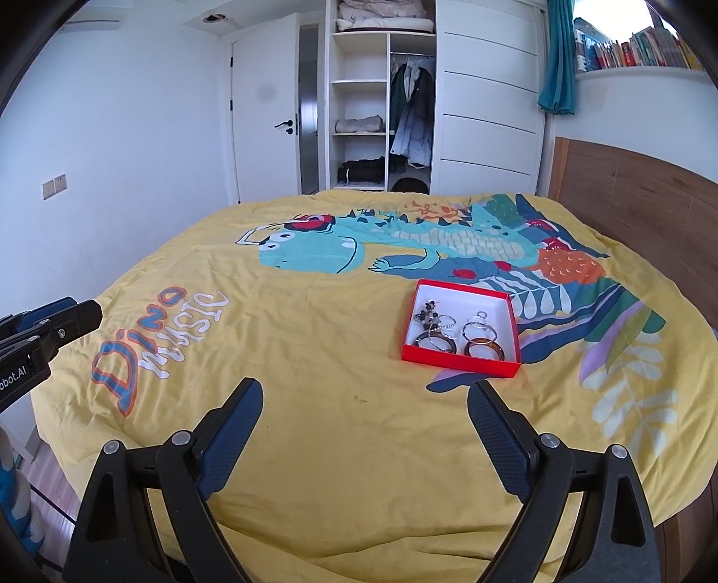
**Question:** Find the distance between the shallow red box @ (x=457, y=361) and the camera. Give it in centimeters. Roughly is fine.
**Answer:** About 43 centimeters

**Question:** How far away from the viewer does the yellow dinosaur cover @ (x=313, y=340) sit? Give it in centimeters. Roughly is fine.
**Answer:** About 50 centimeters

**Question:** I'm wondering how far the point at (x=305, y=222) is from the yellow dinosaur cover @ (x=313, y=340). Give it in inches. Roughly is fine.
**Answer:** About 25 inches

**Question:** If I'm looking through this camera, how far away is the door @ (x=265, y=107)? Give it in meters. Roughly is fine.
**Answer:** About 1.67 meters

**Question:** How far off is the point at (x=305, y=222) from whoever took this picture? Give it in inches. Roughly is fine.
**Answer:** About 39 inches

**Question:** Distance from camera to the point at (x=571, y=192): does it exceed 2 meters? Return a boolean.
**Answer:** False

